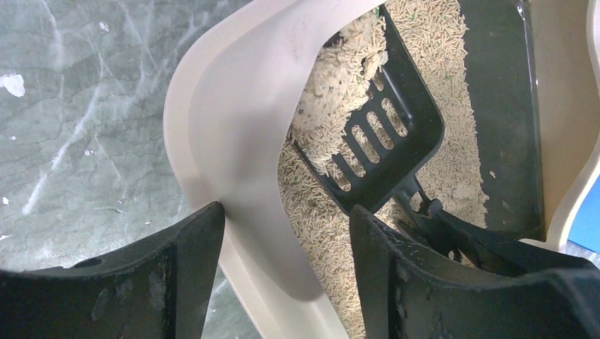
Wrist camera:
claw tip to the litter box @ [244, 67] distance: 0.070 m
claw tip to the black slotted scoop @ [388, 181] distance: 0.101 m
